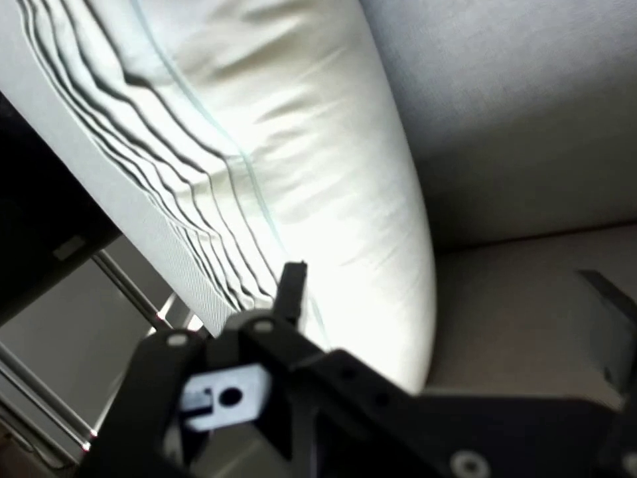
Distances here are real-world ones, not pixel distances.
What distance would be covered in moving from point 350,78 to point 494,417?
0.644 feet

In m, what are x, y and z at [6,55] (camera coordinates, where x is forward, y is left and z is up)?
(0.518, 0.323, 0.190)

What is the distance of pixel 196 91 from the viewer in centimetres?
21.3

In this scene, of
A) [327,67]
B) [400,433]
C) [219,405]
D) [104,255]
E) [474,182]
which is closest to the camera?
[400,433]

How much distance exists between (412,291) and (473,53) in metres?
0.164

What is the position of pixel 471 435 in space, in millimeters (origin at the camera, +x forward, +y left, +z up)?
(76, -24, -31)

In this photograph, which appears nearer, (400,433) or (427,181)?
(400,433)

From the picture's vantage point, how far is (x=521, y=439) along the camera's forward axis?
0.083 m

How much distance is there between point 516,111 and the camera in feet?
1.089

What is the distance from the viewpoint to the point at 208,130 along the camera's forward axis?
0.225 meters

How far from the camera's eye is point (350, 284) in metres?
0.287

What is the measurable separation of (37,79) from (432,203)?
42.5cm

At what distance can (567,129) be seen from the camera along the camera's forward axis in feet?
1.051

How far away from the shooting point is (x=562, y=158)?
1.102 ft

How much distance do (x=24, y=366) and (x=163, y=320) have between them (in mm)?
342

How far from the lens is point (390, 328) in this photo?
313mm

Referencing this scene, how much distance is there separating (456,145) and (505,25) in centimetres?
9.7

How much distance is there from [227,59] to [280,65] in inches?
0.95

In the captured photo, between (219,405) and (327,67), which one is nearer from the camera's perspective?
(219,405)

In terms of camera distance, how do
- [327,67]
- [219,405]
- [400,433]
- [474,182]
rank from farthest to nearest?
[474,182] → [327,67] → [219,405] → [400,433]

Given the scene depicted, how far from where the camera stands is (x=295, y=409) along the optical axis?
0.097m

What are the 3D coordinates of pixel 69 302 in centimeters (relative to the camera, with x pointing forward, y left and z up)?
(116.8, 58.4, -14.9)

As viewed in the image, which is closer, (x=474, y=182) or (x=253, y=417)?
(x=253, y=417)
